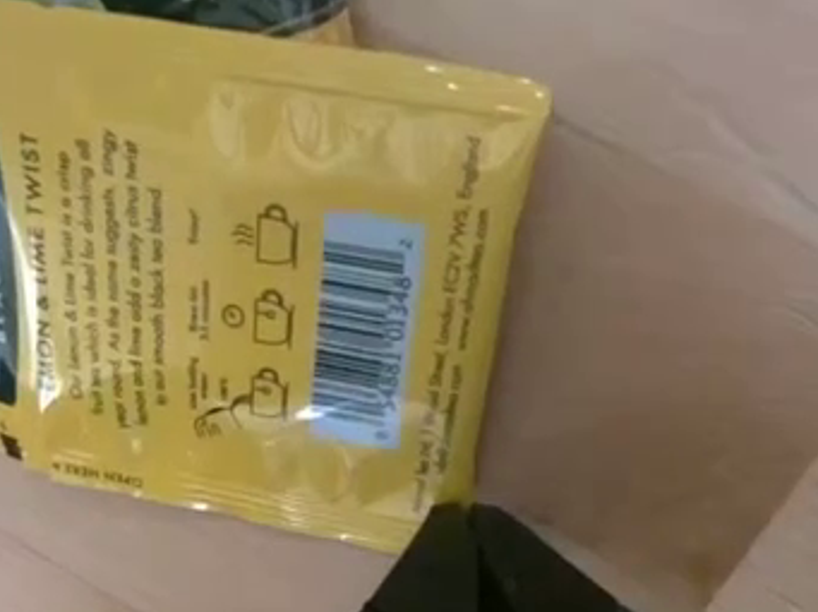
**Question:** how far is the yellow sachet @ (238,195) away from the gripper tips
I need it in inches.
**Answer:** 2.2 inches

